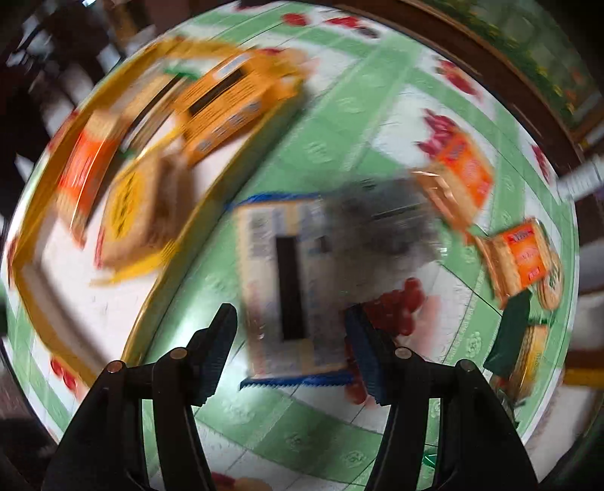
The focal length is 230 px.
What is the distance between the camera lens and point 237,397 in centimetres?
12.4

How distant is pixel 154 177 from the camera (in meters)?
0.111

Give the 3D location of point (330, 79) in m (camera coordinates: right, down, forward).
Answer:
(0.038, -0.165, 0.182)

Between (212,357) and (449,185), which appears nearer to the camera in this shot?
(212,357)

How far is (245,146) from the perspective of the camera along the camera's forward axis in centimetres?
12.0

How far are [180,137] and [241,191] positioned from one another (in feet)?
0.202

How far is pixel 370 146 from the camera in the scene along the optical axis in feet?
0.540

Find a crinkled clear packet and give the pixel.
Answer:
(381, 223)

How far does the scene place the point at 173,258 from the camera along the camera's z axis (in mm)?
109

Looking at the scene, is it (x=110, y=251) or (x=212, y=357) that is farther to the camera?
(x=110, y=251)

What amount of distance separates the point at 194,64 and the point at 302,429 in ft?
1.046

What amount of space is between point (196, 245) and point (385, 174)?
0.462ft

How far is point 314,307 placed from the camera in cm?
11.9

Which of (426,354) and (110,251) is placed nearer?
(110,251)

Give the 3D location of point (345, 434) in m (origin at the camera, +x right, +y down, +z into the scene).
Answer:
(0.037, 0.128, 0.119)

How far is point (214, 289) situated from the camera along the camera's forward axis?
13.9cm

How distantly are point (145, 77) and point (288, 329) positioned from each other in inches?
10.68

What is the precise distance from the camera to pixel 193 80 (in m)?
0.159
